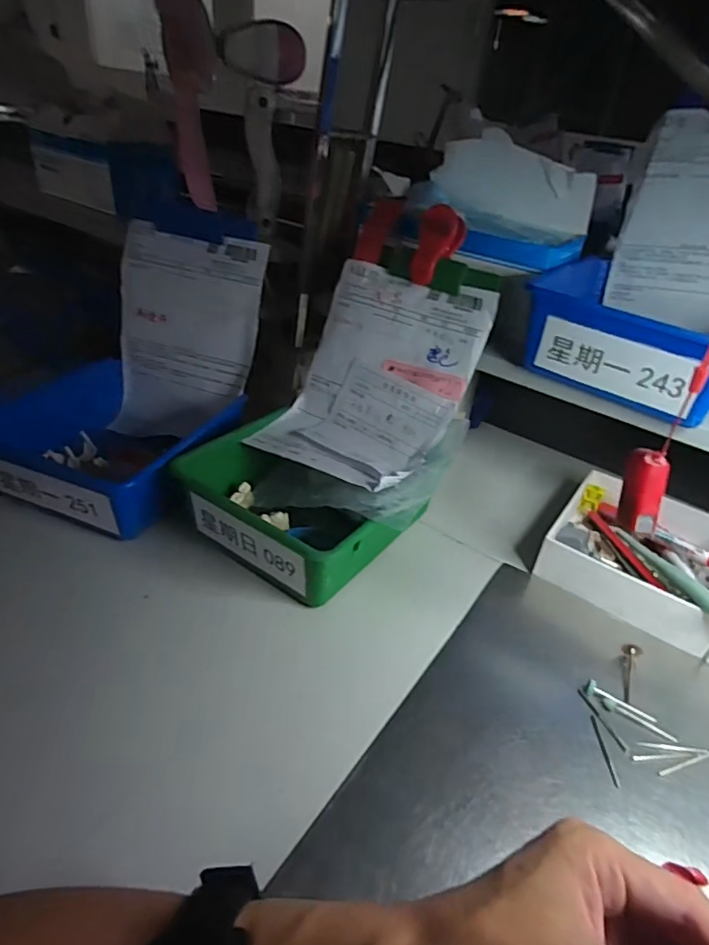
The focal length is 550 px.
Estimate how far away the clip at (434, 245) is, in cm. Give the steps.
Edge pixels: (445, 205), (427, 287)
Actual size ≈ 6.8 cm
Size in the image = √((445 - 427)² + (287 - 205)²) = 84 px
Depth = focal length · actual size / size in the image = 550 · 6.8 / 84 = 44.5 cm
